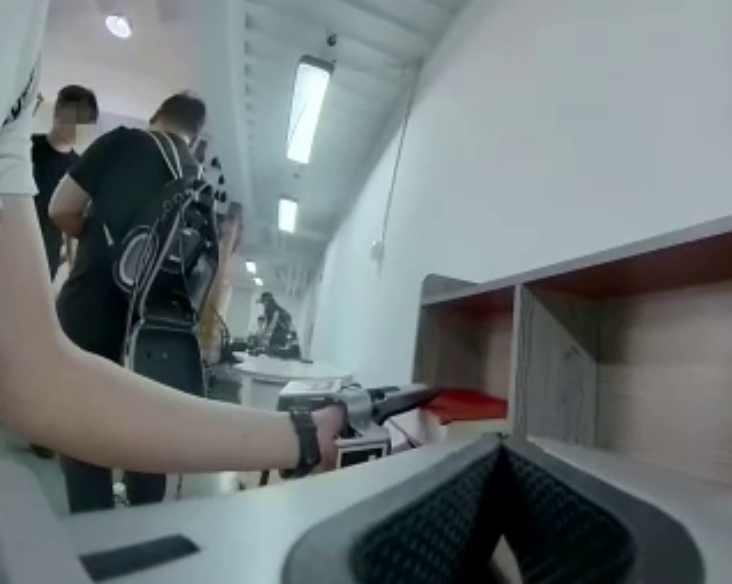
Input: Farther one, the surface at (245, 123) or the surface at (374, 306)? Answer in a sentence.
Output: The farther one is the surface at (245, 123).
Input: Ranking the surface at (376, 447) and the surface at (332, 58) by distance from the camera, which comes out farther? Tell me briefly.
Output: Probably the surface at (332, 58).
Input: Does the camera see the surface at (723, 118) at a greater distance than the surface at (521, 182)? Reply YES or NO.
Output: NO
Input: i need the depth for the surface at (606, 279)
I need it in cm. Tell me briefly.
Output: 29.1 centimeters, roughly.
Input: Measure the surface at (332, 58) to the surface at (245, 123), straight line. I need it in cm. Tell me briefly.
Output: 140.7 centimeters
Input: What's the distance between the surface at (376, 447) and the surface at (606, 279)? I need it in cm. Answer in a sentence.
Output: My estimate is 29.0 centimeters.
